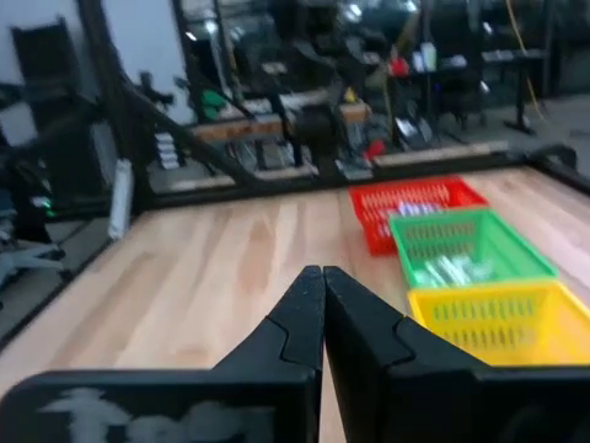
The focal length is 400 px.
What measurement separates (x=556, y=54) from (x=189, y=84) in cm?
398.2

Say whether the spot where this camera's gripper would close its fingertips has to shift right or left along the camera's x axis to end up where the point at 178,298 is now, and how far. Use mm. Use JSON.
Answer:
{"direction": "left", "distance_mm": 145}

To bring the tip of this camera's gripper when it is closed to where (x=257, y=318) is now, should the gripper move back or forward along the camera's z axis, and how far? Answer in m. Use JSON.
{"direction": "forward", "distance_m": 0.298}

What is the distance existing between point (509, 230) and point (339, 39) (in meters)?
0.345

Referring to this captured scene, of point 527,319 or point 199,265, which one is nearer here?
point 527,319

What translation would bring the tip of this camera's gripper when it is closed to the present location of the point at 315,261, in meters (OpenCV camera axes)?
(0.016, 0.032, 0.395)

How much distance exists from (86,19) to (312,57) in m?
0.416

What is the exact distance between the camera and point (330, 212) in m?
0.651

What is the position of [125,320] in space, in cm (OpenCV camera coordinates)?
(-18.5, 10.8, 43.6)

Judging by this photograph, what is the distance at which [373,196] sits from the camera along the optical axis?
56.0 cm

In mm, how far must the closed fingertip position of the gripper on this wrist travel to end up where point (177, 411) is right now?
77

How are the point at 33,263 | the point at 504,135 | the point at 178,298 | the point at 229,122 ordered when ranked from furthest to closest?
the point at 504,135
the point at 33,263
the point at 229,122
the point at 178,298

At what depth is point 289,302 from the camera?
0.083m

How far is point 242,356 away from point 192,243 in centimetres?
57.5

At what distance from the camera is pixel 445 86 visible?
397.9 cm

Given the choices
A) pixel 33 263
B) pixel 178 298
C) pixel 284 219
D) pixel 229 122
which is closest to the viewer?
pixel 178 298

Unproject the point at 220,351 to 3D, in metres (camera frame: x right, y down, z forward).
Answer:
(-0.069, 0.119, 0.368)

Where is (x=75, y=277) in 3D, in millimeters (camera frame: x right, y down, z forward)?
(-308, 78, 556)

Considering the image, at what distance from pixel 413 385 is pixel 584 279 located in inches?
16.93

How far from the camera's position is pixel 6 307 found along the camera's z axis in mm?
2297

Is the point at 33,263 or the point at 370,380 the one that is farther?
the point at 33,263

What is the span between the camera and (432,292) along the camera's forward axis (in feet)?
1.005

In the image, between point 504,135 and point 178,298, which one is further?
point 504,135

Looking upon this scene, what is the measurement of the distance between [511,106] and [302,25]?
4.394m

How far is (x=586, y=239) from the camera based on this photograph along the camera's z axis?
18.12 inches

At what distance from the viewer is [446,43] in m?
3.858

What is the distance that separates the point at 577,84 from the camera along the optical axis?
426.4 centimetres
